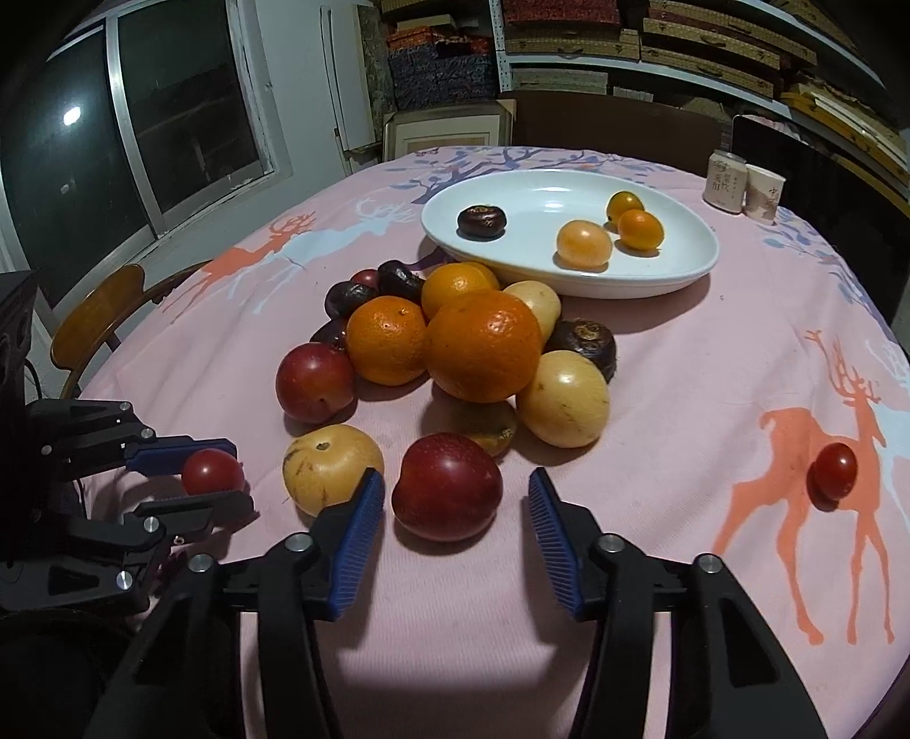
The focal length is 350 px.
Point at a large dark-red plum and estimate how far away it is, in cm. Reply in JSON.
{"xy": [448, 486], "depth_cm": 10.8}
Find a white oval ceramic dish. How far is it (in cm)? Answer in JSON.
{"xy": [671, 279], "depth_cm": 17.1}
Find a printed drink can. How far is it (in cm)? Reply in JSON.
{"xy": [724, 182], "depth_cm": 32.5}
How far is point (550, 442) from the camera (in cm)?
13.8
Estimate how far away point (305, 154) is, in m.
1.141
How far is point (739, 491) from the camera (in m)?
0.111
